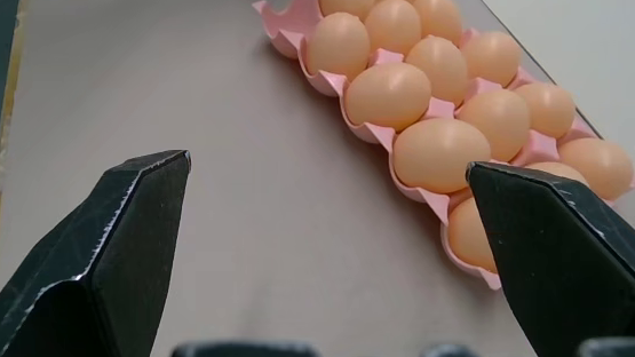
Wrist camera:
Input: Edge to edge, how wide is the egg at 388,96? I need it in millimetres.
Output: roughly 48 millimeters
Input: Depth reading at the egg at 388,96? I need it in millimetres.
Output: roughly 259 millimeters
